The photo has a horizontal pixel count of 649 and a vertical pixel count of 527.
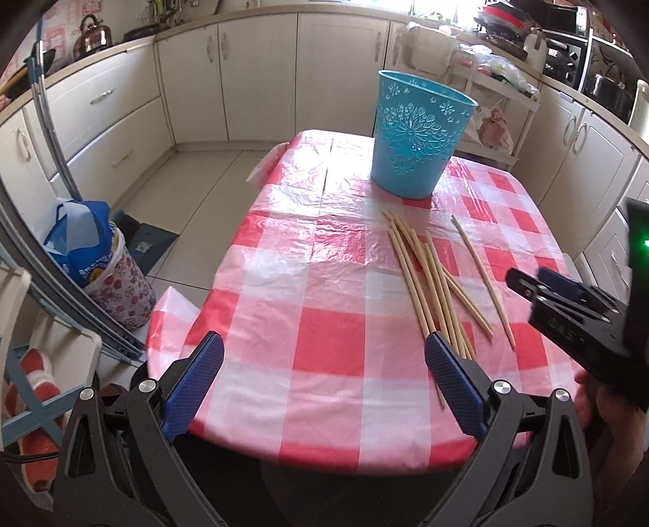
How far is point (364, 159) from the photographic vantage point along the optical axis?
0.386 metres

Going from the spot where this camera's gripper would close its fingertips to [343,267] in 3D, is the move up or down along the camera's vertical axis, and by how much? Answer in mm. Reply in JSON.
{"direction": "up", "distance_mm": 31}

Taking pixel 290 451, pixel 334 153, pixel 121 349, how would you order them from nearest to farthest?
pixel 290 451
pixel 334 153
pixel 121 349

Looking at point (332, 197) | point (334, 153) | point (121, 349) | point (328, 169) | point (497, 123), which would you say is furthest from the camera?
point (497, 123)

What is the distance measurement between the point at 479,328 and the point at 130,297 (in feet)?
2.429

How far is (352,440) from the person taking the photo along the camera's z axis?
144 mm

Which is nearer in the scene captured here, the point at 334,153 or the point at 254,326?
the point at 254,326

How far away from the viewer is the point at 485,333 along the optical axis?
0.205m

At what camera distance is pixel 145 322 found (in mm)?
605

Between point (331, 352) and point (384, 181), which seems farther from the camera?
point (384, 181)

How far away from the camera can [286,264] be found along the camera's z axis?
0.239 meters

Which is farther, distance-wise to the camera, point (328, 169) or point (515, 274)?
point (328, 169)

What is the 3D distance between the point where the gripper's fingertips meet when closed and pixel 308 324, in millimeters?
75

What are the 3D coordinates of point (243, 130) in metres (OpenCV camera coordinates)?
(-0.402, -0.681, 1.100)

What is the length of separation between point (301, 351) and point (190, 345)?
0.092 metres

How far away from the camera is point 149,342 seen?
8.00 inches

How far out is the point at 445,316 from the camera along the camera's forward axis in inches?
8.42

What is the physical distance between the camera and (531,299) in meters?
0.146

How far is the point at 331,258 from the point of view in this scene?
25.1cm

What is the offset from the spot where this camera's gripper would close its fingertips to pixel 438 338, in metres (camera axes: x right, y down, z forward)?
(0.052, -0.001, -0.031)

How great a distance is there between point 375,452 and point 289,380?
0.085 metres

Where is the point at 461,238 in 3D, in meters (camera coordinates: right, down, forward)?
(0.180, -0.032, 0.288)

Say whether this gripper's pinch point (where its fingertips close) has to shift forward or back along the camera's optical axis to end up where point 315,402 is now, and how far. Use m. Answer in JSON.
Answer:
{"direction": "forward", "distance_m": 0.031}

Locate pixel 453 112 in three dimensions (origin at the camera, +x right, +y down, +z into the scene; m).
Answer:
(0.145, -0.168, 0.212)

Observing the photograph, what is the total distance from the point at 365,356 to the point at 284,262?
0.117 metres

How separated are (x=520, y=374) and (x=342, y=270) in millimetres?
218

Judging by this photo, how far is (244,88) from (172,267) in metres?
0.860
